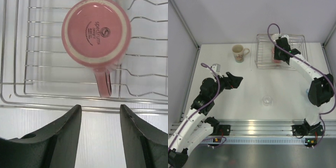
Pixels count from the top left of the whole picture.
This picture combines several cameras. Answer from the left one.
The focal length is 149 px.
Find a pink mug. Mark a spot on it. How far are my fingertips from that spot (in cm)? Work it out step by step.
Where the fingertips would meet: at (100, 106), depth ≈ 14.9 cm
Pink mug: at (95, 34), depth ≈ 17.6 cm
Ahead = object depth − fingertip depth = 17.6 − 14.9 = 2.7 cm
Right of the fingertips ≈ -0.6 cm
Down from the fingertips ≈ -8.2 cm
Straight-line distance = √(ahead² + right² + down²) = √(2.7² + (-0.6)² + (-8.2)²) = 8.7 cm
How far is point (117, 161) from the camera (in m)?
0.316
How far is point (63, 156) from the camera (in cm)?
7.9
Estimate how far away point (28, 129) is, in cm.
32.1
